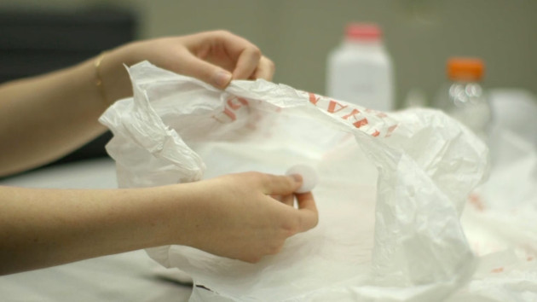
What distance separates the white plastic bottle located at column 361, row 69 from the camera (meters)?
1.011 meters.
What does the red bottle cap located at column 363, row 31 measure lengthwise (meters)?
0.041 meters.
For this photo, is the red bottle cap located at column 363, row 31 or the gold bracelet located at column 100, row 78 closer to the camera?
The gold bracelet.
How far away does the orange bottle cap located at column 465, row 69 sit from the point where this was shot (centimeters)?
105.0 centimeters.
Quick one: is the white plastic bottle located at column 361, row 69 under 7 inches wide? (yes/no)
Yes.
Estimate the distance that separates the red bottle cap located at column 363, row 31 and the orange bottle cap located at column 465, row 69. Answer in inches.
5.3 inches.
